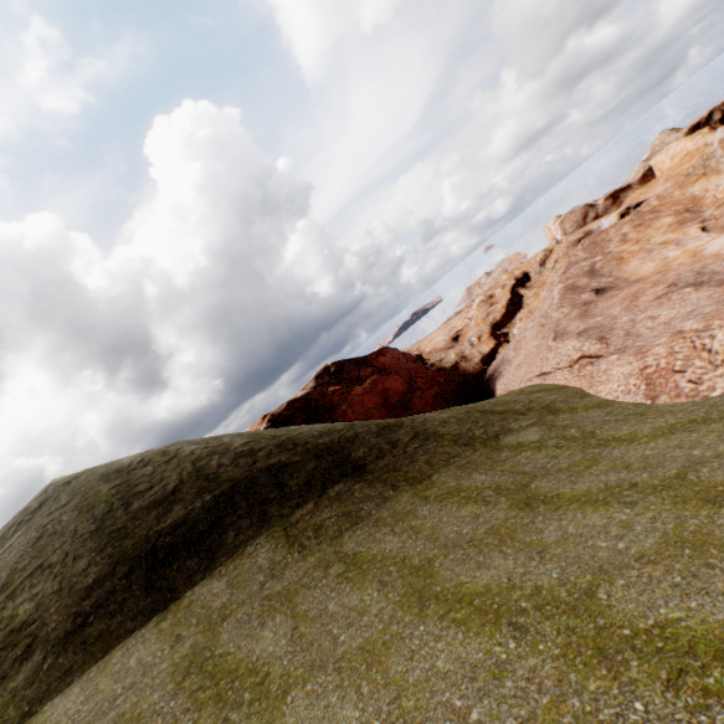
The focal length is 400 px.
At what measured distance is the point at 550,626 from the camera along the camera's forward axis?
4.58 m

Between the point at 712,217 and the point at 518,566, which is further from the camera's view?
the point at 712,217

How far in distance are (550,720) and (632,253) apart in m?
28.8

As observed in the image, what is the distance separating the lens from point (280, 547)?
9.80 meters

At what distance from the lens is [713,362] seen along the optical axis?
408 inches

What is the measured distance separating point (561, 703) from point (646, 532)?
10.0ft

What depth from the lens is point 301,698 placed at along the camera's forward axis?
5273mm

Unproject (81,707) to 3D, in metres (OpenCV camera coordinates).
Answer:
(-5.23, 6.45, 7.10)

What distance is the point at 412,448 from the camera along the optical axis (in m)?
13.4

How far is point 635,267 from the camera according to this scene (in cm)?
2390

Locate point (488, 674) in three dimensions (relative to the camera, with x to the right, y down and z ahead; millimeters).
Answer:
(1351, 3359, 4202)

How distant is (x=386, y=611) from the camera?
6369mm

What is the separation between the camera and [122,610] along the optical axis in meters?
9.28

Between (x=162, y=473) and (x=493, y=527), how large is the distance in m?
11.9

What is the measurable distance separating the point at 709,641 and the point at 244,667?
6.41 meters

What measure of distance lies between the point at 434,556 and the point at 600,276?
24216mm

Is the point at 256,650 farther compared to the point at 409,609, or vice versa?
the point at 256,650

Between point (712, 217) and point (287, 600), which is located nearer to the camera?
point (287, 600)

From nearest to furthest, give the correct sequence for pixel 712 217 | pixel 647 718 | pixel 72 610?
pixel 647 718 < pixel 72 610 < pixel 712 217

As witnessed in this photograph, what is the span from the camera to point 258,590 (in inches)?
335

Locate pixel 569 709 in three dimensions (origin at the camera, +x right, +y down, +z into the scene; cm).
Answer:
(179, 301, 340)

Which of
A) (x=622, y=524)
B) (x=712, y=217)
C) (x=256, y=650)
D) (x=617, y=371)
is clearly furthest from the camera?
(x=712, y=217)

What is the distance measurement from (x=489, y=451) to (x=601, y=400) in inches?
181
